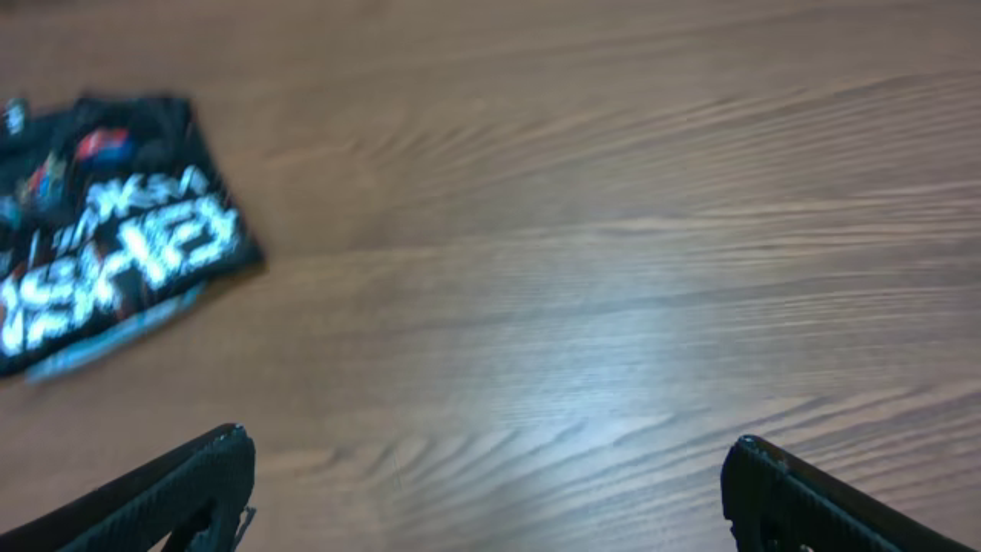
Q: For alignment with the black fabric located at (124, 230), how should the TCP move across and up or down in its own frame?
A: Left: 27.1 centimeters, down: 5.7 centimeters.
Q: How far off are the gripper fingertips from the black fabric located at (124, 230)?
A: Roughly 38.7 centimeters.
